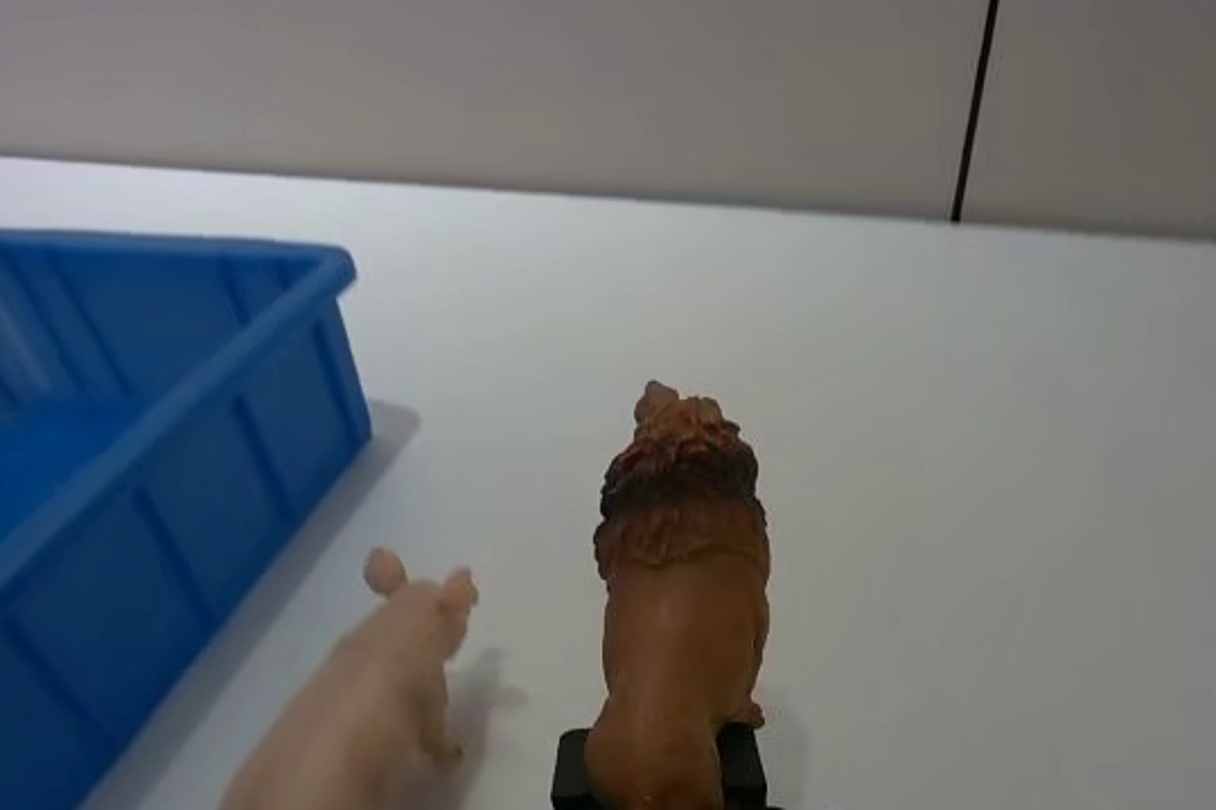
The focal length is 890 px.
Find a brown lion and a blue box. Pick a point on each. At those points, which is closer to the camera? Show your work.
Brown lion: pixel (684, 558), depth ≈ 16.4 cm
Blue box: pixel (102, 571), depth ≈ 22.3 cm
Depths: 16.4 < 22.3
Closer to the camera: brown lion
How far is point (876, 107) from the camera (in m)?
0.44
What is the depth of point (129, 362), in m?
0.36
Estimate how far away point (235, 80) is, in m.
0.54
